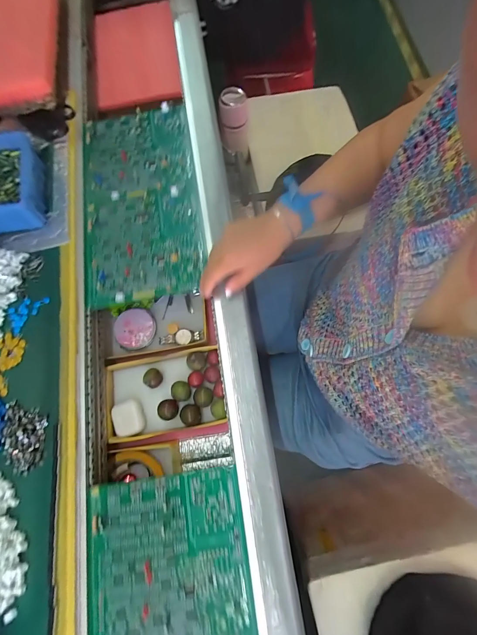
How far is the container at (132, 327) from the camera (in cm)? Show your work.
Endpoints: (113, 329), (156, 329)
True size ≈ 7.3 cm
Apparent size = 156 - 113 = 43 px
Focal length ≈ 290 px
Depth = focal length * true size / apparent size = 290 * 7.3 / 43 = 49.2 cm
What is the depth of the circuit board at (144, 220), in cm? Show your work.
Endpoints: (126, 114), (148, 298)
True size ≈ 30.5 cm
Apparent size = sqrt((148 - 126)^2 + (298 - 114)^2) = 185 px
Depth = focal length * true size / apparent size = 290 * 30.5 / 185 = 47.8 cm
